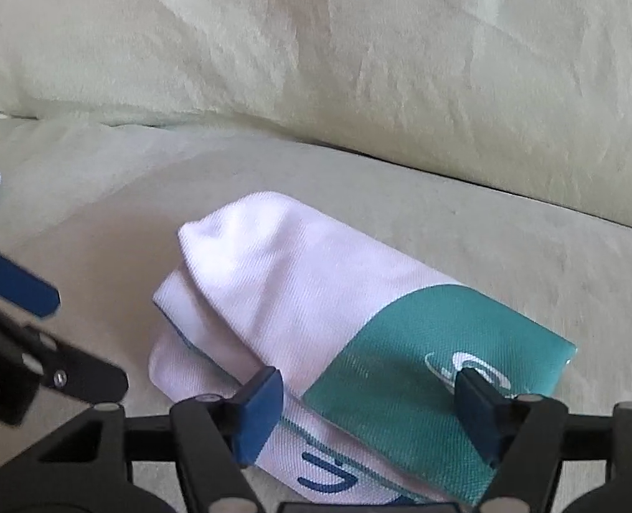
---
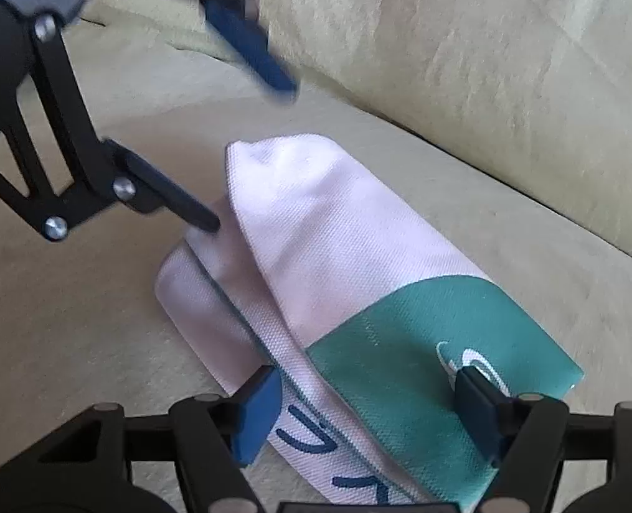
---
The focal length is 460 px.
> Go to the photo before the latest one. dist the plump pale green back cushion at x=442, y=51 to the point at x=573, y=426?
My estimate is 43.8cm.
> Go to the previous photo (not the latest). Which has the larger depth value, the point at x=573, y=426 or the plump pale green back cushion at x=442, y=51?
the plump pale green back cushion at x=442, y=51
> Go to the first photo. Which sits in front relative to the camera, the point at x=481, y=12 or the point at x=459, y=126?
That would be the point at x=481, y=12.
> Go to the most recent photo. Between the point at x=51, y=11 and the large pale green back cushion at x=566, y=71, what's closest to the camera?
The point at x=51, y=11, I think.
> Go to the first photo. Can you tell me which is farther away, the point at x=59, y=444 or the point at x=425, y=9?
It would be the point at x=425, y=9.
